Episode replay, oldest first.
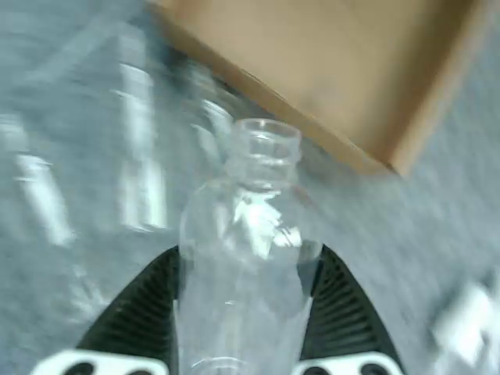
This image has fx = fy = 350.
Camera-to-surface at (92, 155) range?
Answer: 21.0 cm
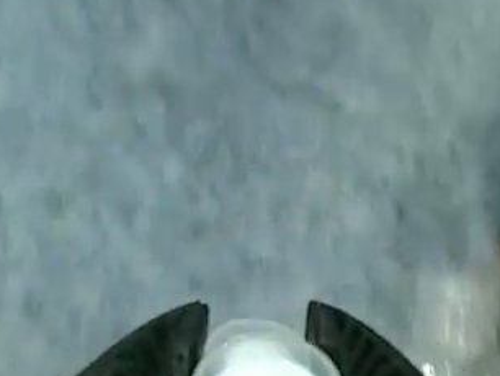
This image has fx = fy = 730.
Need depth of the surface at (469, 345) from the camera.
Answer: 18.5 cm
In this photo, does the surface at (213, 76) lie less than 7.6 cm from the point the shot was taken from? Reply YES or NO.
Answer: NO
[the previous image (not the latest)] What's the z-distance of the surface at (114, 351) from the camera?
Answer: 7.9 cm
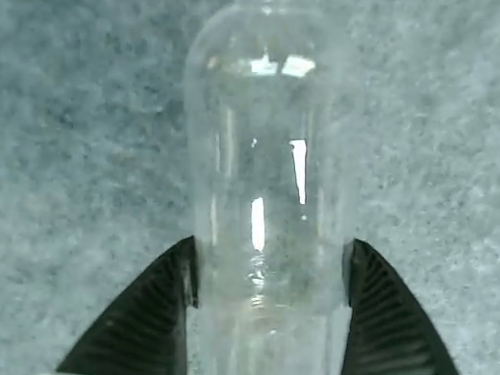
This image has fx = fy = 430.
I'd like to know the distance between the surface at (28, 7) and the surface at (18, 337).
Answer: 10.9 cm
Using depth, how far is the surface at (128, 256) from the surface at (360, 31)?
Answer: 9.8 cm
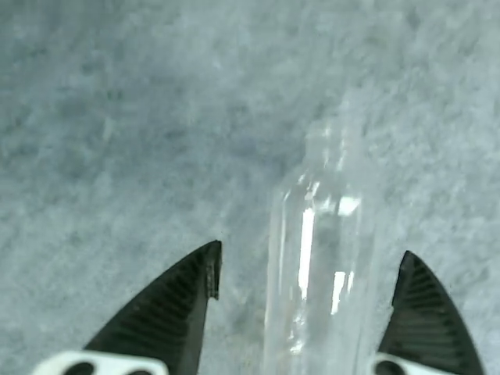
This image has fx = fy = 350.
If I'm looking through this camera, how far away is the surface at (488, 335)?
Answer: 17.4 cm
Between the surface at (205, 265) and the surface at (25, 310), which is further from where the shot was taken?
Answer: The surface at (25, 310)
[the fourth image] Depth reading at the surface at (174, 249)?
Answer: 15.5 cm
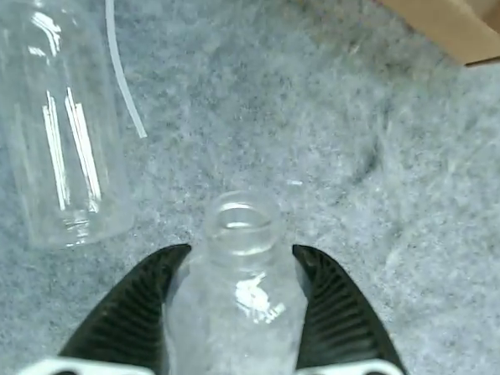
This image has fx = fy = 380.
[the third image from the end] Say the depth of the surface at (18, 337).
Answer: 15.6 cm
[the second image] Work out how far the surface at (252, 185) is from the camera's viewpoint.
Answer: 18.6 cm
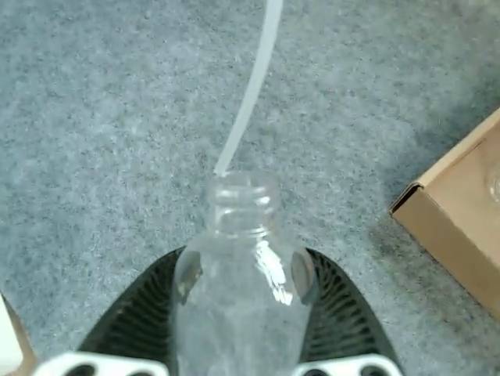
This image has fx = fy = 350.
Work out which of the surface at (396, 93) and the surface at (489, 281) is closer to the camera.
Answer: The surface at (489, 281)
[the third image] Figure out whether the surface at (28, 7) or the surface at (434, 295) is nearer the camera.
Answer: The surface at (28, 7)
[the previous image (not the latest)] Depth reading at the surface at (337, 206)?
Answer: 18.2 cm
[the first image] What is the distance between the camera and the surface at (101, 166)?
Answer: 21.0 cm
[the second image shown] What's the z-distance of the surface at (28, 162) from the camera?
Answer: 19.1 cm
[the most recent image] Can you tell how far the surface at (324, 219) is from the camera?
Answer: 22.3 cm
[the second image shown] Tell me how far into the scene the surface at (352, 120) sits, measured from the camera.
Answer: 18.2 cm
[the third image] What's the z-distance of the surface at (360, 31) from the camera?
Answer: 11.3 cm
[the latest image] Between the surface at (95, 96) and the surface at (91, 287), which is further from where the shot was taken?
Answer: The surface at (95, 96)
